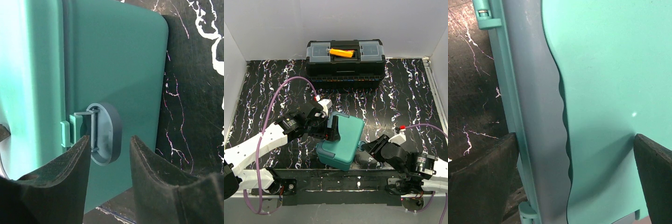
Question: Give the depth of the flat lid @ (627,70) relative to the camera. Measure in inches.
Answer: 5.0 inches.

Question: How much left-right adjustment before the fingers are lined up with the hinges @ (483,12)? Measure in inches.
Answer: Left: 1.8 inches.

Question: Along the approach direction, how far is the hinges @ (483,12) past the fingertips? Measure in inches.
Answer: 0.9 inches.

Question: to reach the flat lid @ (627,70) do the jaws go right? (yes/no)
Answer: Yes.

